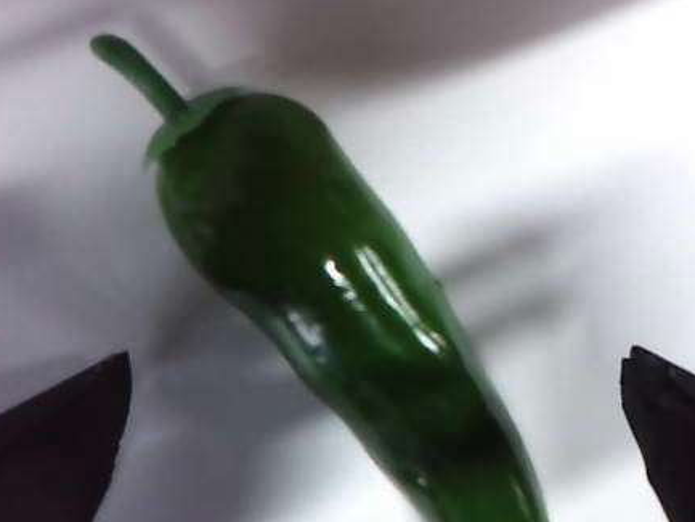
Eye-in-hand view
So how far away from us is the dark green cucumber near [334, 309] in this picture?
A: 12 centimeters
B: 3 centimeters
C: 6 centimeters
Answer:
A
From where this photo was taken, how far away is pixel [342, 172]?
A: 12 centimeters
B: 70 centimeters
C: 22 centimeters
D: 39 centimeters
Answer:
A
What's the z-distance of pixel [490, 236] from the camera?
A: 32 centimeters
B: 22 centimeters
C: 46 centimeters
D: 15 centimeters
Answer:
D
